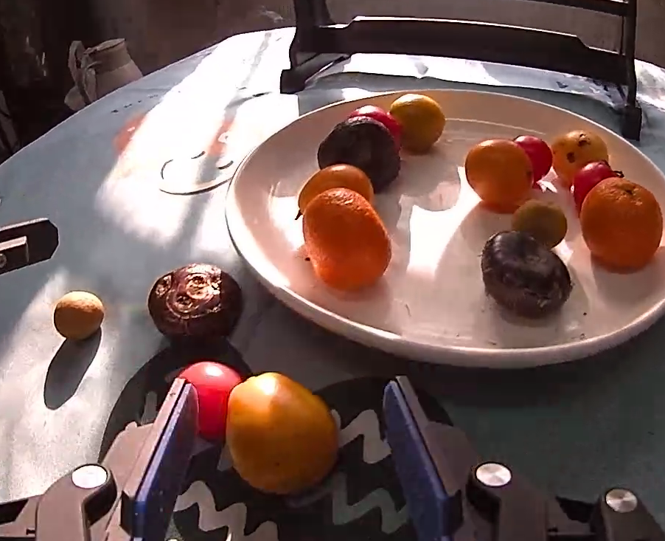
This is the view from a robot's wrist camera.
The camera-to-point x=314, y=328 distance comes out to 8.0 inches.
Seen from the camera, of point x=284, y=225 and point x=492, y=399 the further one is point x=284, y=225.
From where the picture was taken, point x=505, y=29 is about 15.2 inches away.
